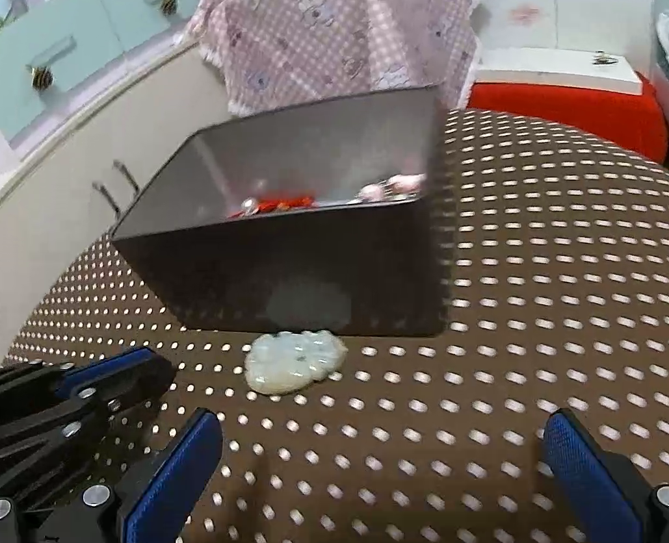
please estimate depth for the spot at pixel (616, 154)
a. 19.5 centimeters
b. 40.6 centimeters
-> a. 19.5 centimeters
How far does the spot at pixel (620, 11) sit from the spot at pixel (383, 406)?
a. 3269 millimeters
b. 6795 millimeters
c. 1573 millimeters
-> c. 1573 millimeters
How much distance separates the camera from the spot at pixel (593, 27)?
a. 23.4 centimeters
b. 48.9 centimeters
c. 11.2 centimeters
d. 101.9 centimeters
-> d. 101.9 centimeters
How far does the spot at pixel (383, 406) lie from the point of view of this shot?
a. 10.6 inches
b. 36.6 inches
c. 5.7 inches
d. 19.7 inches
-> c. 5.7 inches
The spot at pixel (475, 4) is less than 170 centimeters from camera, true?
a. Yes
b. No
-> a. Yes
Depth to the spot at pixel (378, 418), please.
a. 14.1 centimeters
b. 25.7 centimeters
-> a. 14.1 centimeters
